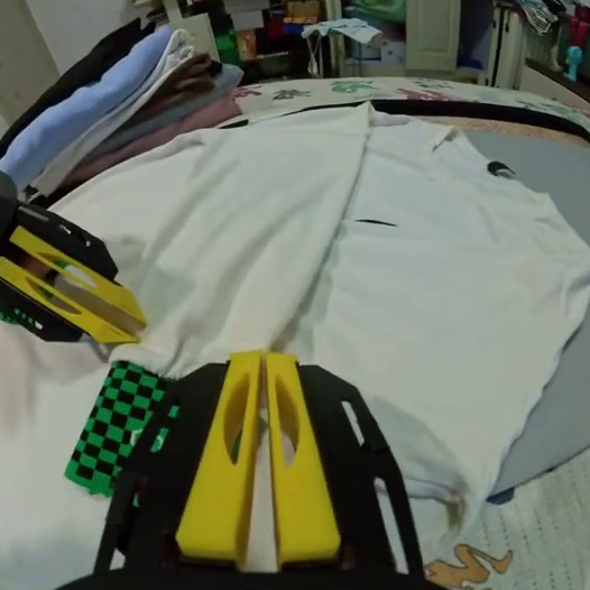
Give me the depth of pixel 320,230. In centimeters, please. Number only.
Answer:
41.4
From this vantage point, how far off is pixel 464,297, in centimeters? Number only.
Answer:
34.2
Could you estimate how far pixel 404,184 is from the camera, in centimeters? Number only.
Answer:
49.0
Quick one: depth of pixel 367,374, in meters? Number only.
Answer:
0.287
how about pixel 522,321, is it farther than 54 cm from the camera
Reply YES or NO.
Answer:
NO.
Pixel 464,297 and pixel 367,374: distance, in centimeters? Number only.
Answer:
15.7
